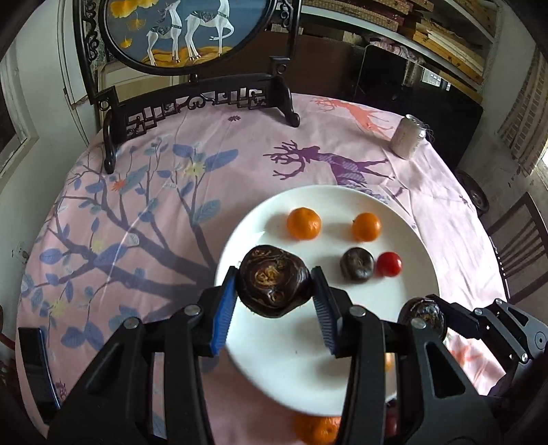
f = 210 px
object width the dark wrinkled fruit:
0.041 meters.
the white plate vs the pink tablecloth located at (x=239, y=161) nearer camera:
The white plate.
camera depth of the dark wrinkled fruit:
0.103 meters.
